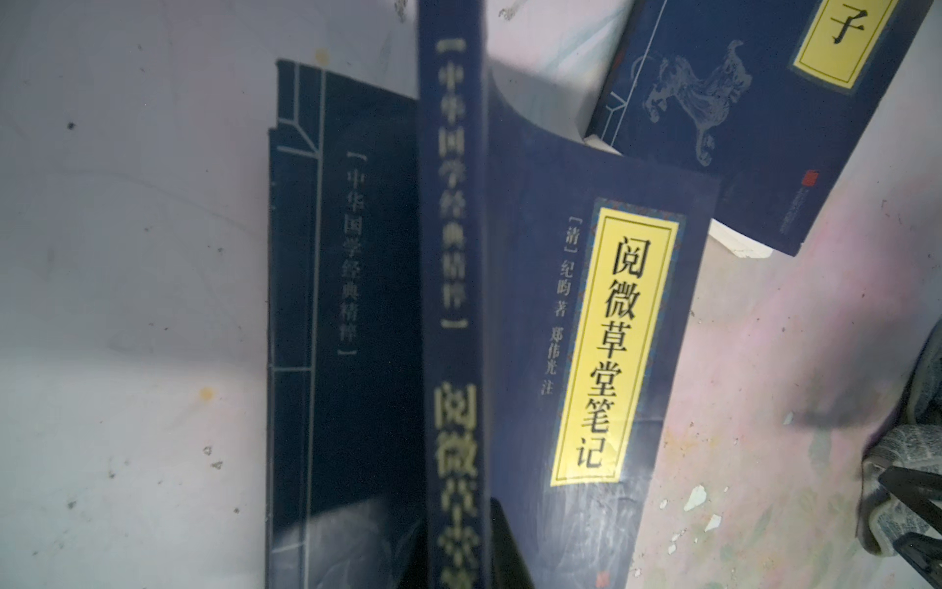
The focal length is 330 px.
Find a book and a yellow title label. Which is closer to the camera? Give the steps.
Book: at (744, 91), depth: about 15.7 cm
Yellow title label: at (633, 248), depth: about 10.9 cm
Depths: 10.9 < 15.7
Answer: yellow title label
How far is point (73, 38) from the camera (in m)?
0.091
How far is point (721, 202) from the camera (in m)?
0.166
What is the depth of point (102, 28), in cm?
9.2
